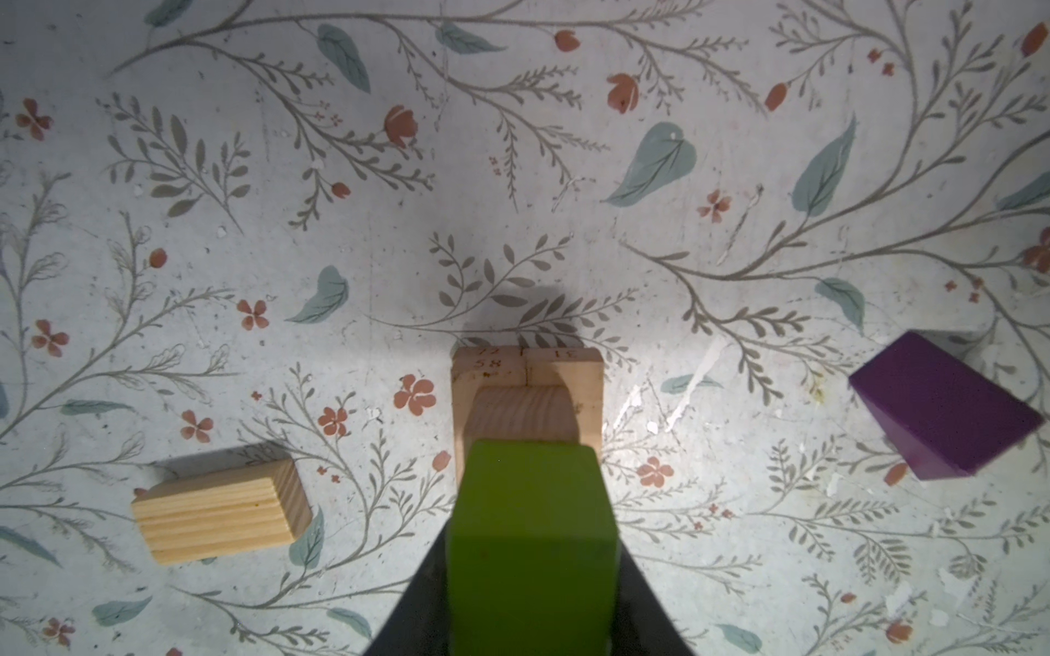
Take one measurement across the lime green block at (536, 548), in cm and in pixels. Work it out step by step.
True span ≈ 2.9 cm
Edges: (447, 548), (618, 548)
Span in pixels = 618 - 447 = 171 px
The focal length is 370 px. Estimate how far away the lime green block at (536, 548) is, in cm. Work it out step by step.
Distance from the camera = focal length · true span / span in pixels = 370 · 2.9 / 171 = 6.3 cm
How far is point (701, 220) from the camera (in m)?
0.135
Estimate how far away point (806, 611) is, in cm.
17.2
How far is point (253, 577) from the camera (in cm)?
17.1
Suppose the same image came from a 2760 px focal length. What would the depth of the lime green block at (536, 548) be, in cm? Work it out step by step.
Distance from the camera = focal length · true span / span in pixels = 2760 · 2.9 / 171 = 46.8 cm
